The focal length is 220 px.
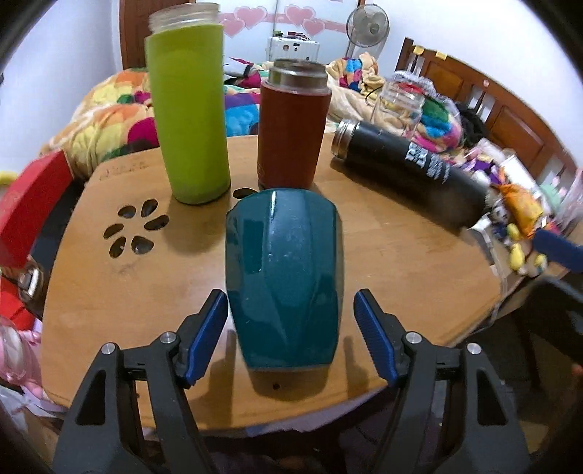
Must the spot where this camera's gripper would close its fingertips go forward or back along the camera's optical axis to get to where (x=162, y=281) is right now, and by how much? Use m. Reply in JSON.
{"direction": "forward", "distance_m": 0.019}

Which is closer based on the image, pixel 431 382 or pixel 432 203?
pixel 431 382

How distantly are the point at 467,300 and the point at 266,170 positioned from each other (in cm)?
24.2

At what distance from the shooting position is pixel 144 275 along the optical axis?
15.0cm

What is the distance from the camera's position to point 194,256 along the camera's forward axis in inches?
6.60

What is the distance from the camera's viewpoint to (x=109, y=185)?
0.210 m

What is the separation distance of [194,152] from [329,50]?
224.9 centimetres

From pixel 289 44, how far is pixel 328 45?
2.132 feet

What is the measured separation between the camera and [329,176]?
0.252 metres

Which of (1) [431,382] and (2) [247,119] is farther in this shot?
(2) [247,119]

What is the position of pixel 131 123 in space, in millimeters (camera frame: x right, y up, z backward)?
(-352, 244, -351)

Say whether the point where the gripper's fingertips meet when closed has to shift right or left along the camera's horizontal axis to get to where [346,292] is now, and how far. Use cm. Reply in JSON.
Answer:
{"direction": "right", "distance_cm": 4.1}

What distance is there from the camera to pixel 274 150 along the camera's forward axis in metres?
0.182

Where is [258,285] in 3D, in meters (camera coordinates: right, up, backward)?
(-0.014, -0.021, -0.093)

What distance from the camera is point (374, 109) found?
0.256 metres

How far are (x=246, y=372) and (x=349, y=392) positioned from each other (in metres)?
0.068

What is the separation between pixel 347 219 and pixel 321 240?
119 millimetres

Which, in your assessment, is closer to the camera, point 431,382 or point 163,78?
point 431,382

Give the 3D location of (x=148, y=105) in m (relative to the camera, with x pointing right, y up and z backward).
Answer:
(-0.504, 0.458, -0.569)

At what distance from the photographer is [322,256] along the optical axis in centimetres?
9.7

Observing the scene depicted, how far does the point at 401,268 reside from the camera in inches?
7.24

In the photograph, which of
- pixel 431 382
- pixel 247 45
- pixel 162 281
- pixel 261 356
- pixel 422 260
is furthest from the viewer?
pixel 247 45

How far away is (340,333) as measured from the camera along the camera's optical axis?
143 millimetres

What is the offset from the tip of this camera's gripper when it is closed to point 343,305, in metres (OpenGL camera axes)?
(0.038, -0.017, -0.026)

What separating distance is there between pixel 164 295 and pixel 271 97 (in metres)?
0.169

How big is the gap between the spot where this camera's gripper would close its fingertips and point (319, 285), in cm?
4.2

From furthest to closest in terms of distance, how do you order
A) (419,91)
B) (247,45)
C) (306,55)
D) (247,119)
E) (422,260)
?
(247,45), (306,55), (419,91), (247,119), (422,260)
